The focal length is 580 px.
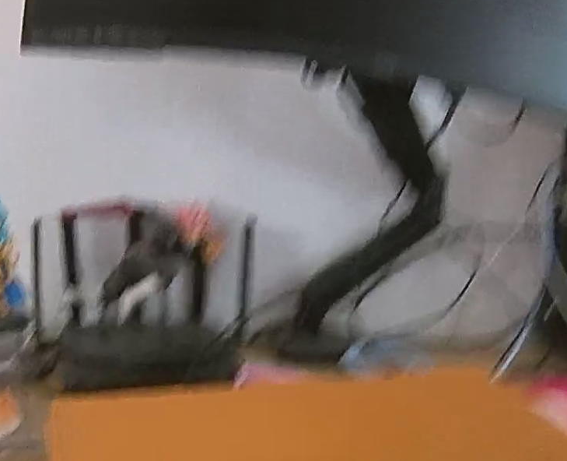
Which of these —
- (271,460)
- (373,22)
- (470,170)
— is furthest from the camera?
(470,170)

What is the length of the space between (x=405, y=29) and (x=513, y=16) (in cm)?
12.7

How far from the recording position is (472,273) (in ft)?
2.782

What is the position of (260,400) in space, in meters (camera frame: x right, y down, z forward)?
(-0.013, 0.094, 0.314)

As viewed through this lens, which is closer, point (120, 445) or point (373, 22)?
point (120, 445)

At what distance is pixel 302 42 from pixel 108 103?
309 millimetres

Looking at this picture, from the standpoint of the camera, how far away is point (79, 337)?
2.107 feet

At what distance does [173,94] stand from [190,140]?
63 mm

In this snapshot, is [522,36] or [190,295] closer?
[522,36]

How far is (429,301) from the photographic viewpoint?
841 mm

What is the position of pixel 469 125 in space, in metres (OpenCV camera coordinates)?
(0.265, -0.160, 0.812)

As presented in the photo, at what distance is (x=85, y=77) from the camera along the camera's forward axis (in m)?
0.677

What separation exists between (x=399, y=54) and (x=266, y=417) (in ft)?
1.154

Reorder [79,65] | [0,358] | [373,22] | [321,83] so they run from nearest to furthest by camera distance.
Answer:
[0,358] < [373,22] < [79,65] < [321,83]

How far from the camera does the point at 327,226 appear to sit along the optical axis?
30.88 inches

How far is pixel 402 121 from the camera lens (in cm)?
67.7

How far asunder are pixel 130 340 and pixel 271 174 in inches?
10.80

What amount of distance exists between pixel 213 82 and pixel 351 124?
0.620ft

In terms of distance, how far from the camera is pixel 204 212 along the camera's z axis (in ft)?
2.364

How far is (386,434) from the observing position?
0.930 feet

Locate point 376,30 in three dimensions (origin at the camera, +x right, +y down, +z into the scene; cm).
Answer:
(8.0, -18.1, 49.5)

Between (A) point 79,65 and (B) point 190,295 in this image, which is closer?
(A) point 79,65

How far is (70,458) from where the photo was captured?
0.783 ft
